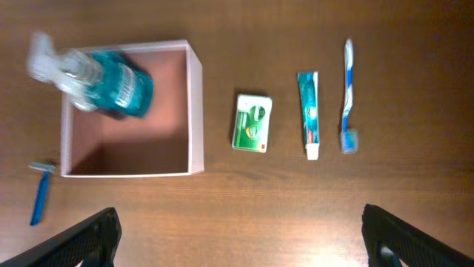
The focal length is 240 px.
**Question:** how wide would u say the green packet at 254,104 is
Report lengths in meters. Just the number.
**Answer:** 0.05

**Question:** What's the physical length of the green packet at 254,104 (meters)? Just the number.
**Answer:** 0.09

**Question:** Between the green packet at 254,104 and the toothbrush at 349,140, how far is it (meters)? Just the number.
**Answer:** 0.17

